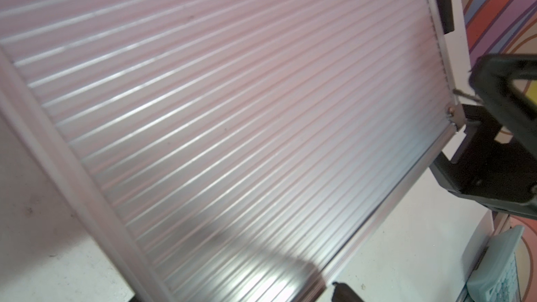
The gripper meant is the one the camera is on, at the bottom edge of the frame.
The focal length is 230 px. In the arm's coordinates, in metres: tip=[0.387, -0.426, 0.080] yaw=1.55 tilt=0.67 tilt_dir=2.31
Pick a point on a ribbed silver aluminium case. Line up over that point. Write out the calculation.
Ribbed silver aluminium case: pixel (224, 106)
Where the gripper would land: (240, 300)
Offset right in the image ≈ -0.011 m
Offset up in the image ≈ 0.071 m
Image right, in the arm's axes = (cos(yaw), sin(yaw)) = (cos(1.55), sin(1.55)) = (0.021, 1.000)
Image up, in the arm's axes = (-sin(yaw), cos(yaw)) = (-1.000, 0.021)
Move = offset right × image right + offset up × image up = -0.011 × (0.021, 1.000) + 0.071 × (-1.000, 0.021) = (-0.071, -0.010) m
New position = tip + move = (0.387, -0.426) + (-0.071, -0.010) = (0.316, -0.436) m
Distance to move = √((-0.071)² + (-0.010)²) = 0.072 m
Lined up to begin with (within 0.02 m)? 0.072 ≥ 0.02, so no
